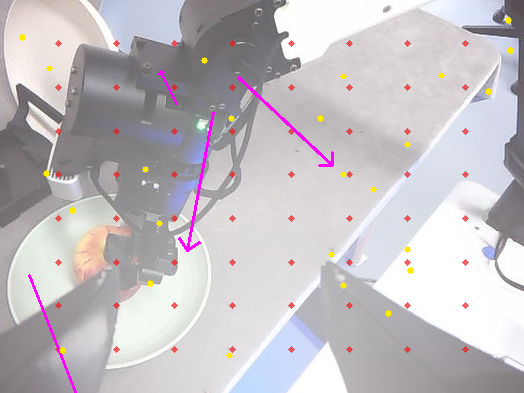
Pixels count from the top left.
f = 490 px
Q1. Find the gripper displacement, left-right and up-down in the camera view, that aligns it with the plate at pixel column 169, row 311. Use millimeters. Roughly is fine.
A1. 52 to the left / 228 down

